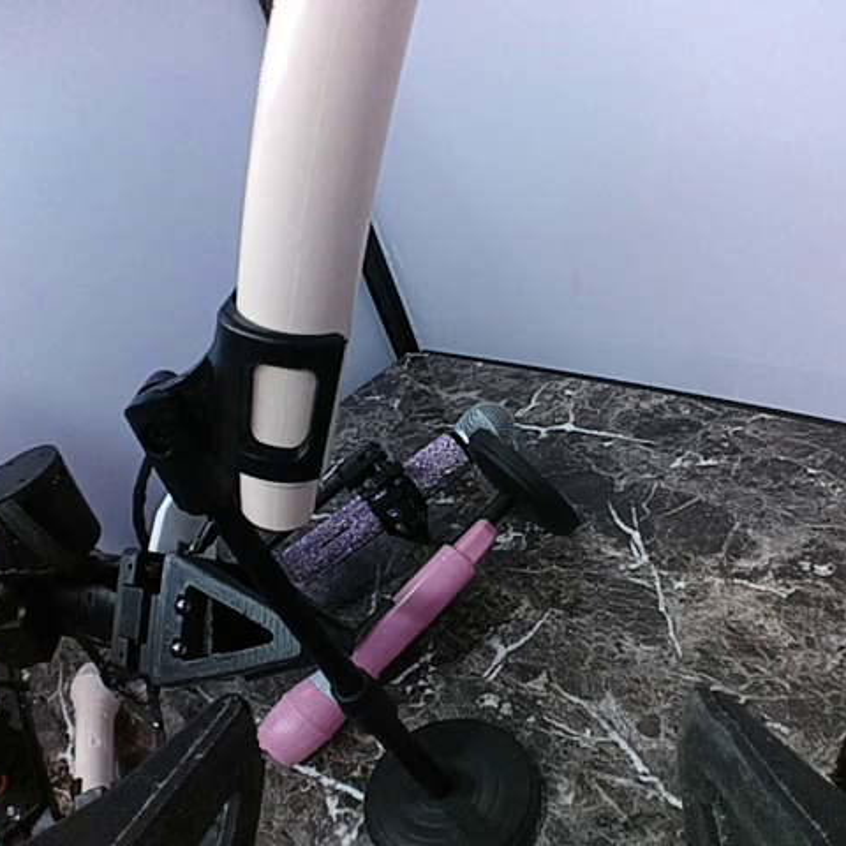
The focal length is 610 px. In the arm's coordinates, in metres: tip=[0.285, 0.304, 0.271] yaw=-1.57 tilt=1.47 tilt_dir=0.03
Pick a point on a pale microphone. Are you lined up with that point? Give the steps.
Pale microphone: pixel (333, 53)
Going straight down, the gripper lands: below the image
Offset right in the image: about -0.002 m
Offset up in the image: about 0.088 m
Image right, in the arm's axes = (cos(yaw), sin(yaw)) = (cos(-1.57), sin(-1.57)) = (0.001, -1.000)
Image up, in the arm's axes = (-sin(yaw), cos(yaw)) = (1.000, 0.001)
Move = offset right * image right + offset up * image up = -0.002 * (0.001, -1.000) + 0.088 * (1.000, 0.001) = (0.088, 0.002) m
Goal = tip + move = (0.285, 0.304) + (0.088, 0.002) = (0.373, 0.306) m
Length of the move = sqrt(0.088^2 + 0.002^2) = 0.088 m
Lined up (within 0.02 m)? 0.088 >= 0.02, so no
